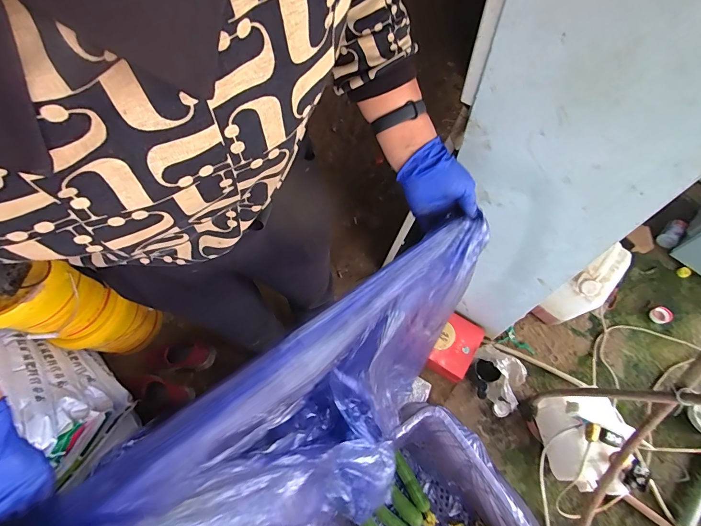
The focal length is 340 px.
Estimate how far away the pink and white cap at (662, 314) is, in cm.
125.4
